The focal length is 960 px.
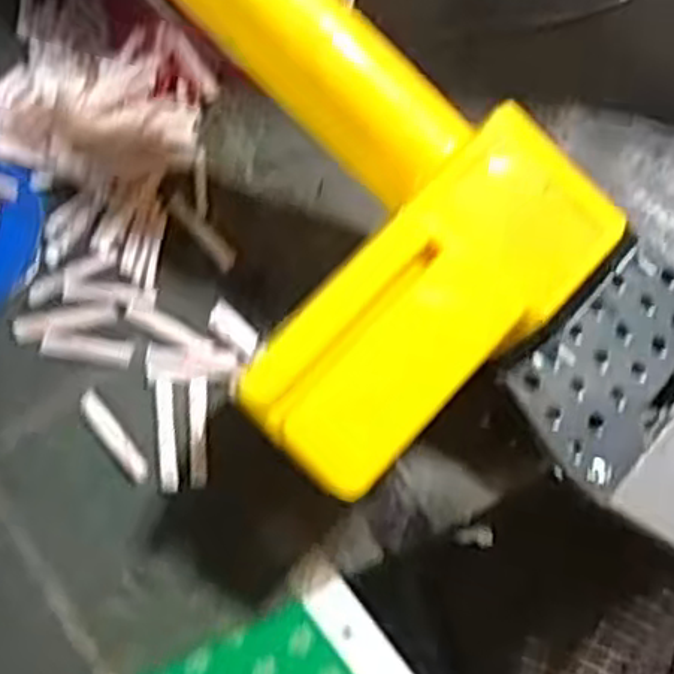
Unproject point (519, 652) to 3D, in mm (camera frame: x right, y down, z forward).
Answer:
(84, 143, 464)

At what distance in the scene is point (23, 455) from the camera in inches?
11.77

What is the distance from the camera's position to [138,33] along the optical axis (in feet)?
1.107

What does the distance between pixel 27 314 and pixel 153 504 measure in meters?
0.076

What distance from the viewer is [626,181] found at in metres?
0.325

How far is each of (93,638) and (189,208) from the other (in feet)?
0.451

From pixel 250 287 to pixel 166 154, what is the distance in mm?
60

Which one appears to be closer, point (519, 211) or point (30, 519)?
point (519, 211)

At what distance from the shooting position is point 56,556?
286 mm

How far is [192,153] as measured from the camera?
13.09 inches

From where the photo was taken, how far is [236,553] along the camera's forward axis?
0.285m

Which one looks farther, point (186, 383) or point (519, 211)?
point (186, 383)

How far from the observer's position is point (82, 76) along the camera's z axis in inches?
13.07

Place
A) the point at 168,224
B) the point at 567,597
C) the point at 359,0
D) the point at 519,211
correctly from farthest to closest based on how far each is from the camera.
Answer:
the point at 567,597, the point at 359,0, the point at 168,224, the point at 519,211

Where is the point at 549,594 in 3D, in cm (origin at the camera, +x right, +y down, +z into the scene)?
(9.8, 11.7, 46.3)

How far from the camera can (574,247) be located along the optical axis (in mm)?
256

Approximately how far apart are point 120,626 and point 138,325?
0.091 m

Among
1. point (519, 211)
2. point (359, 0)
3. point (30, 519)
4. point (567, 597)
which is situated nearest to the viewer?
point (519, 211)

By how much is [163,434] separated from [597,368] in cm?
13.0

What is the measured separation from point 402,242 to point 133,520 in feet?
0.380

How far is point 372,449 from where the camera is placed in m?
0.246

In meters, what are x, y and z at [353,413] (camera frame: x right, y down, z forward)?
(0.004, 0.019, 0.247)

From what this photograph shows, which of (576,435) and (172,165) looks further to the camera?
(172,165)
